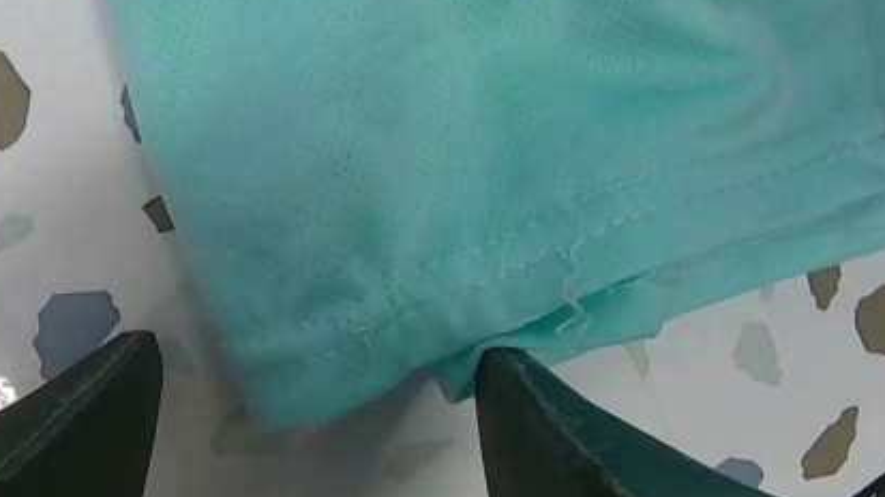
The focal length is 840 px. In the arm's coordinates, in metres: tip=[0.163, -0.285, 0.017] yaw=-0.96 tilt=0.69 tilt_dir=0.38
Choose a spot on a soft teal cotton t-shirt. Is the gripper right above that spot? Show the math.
Soft teal cotton t-shirt: pixel (553, 22)
Going straight down, the gripper lands at: (314, 354)
Error right in the picture: about 0.041 m
Error up in the picture: about 0.058 m
Picture right, in the arm's axes = (cos(yaw), sin(yaw)) = (cos(-0.96), sin(-0.96)) = (0.574, -0.819)
Picture up, in the arm's axes = (-sin(yaw), cos(yaw)) = (0.819, 0.574)
Move = error right * picture right + error up * picture up = 0.041 * (0.574, -0.819) + 0.058 * (0.819, 0.574) = (0.071, 0.000) m
Target = tip + move = (0.163, -0.285) + (0.071, 0.000) = (0.234, -0.285) m
Distance to move = sqrt(0.071^2 + 0.000^2) = 0.071 m
Lined up (within 0.02 m)? 0.071 >= 0.02, so no
